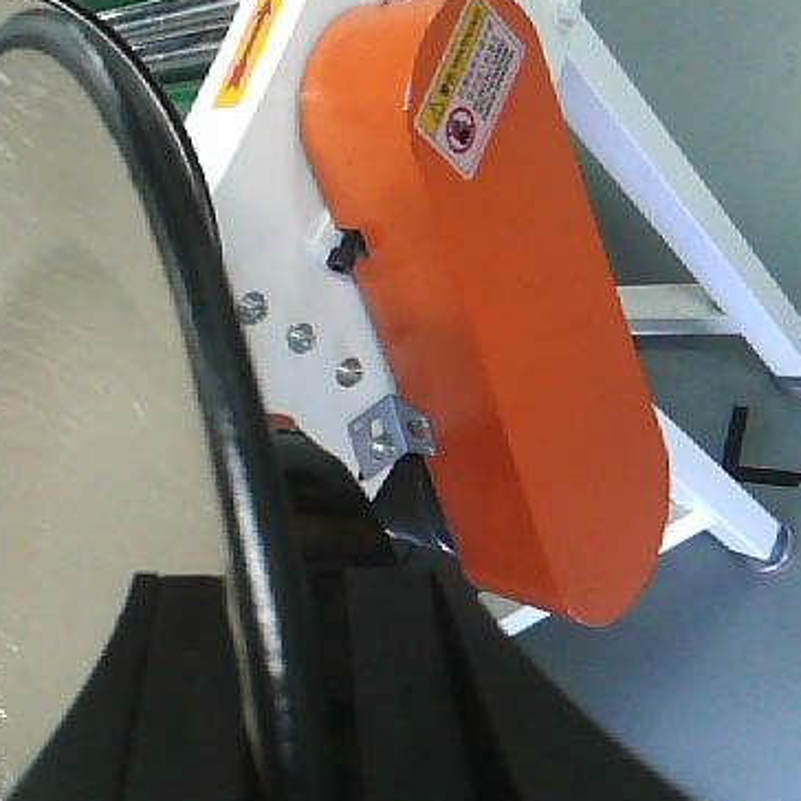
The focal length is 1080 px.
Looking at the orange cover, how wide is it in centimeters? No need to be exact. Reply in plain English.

In reality, the orange cover is 14 centimeters wide.

